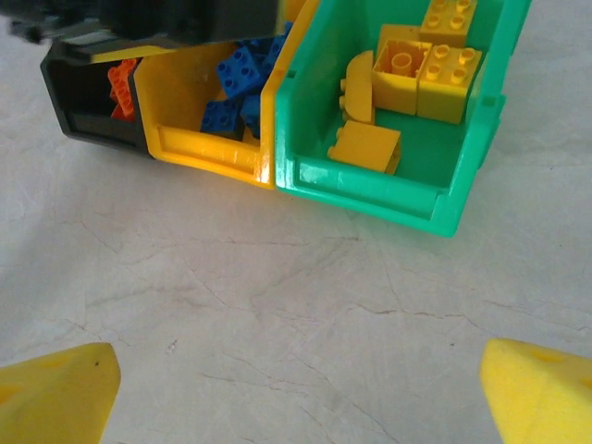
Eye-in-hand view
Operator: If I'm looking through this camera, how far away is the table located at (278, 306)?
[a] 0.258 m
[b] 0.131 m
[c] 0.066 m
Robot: a
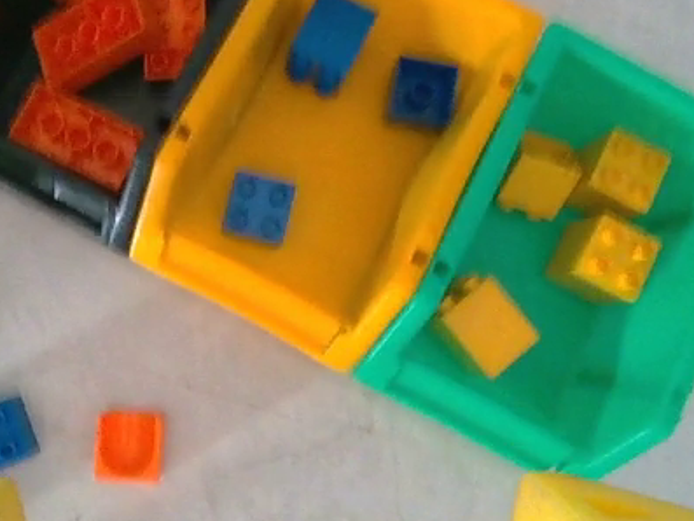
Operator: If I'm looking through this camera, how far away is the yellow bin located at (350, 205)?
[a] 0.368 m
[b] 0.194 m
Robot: a
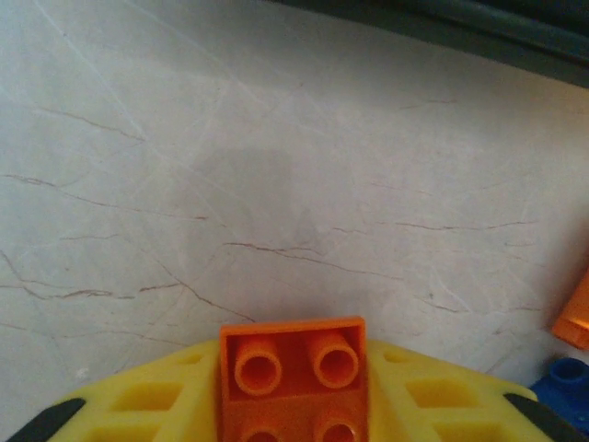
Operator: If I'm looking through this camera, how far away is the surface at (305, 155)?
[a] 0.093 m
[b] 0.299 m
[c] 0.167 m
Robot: a
